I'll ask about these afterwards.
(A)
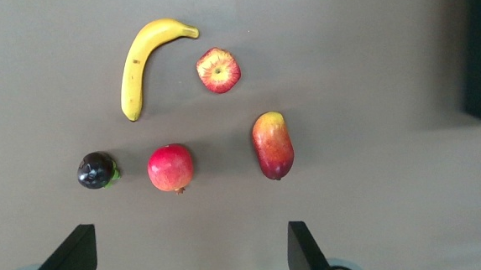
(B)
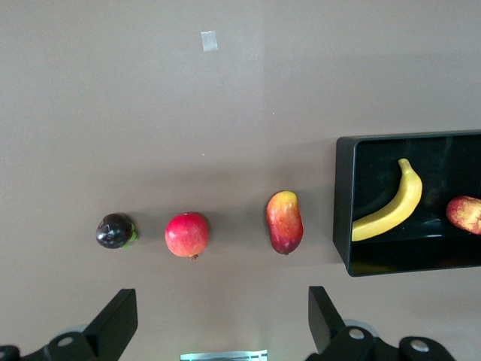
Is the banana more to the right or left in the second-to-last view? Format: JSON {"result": "left"}
